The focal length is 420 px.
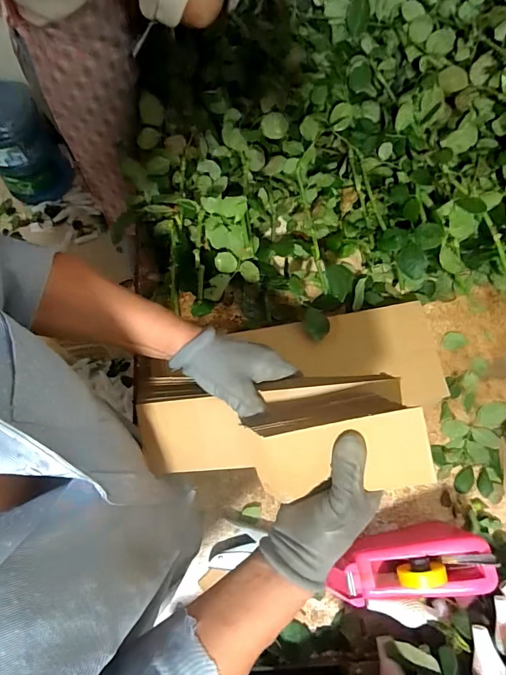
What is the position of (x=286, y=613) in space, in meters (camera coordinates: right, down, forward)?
(0.027, 0.232, 0.332)

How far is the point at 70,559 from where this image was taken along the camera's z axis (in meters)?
0.249

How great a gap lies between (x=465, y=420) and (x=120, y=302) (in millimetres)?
546

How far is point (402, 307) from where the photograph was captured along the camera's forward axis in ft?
2.197

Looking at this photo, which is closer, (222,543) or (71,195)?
(222,543)

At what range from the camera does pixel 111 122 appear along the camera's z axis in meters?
0.863

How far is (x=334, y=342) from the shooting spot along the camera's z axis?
654 millimetres

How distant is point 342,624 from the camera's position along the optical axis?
553mm

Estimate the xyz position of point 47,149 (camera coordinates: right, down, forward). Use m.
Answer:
(-0.795, -0.712, 1.666)

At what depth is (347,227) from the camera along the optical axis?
2.401 feet

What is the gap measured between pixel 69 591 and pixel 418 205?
2.105ft

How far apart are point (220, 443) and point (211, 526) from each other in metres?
0.226

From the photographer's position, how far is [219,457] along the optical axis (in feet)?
1.445

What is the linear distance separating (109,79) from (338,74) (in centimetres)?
40.4

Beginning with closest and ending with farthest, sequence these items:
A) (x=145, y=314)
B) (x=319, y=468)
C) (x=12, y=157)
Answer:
(x=319, y=468) → (x=145, y=314) → (x=12, y=157)

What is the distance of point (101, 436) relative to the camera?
1.133ft

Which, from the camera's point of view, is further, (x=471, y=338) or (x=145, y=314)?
(x=471, y=338)

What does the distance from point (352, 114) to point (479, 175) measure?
24.5 centimetres

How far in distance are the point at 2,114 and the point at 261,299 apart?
1441 mm

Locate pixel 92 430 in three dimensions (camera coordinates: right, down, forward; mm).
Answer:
(-131, 77, 334)

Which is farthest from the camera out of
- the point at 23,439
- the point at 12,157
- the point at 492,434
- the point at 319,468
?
the point at 12,157

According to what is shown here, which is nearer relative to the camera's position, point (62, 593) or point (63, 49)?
point (62, 593)

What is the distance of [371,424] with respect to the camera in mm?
354
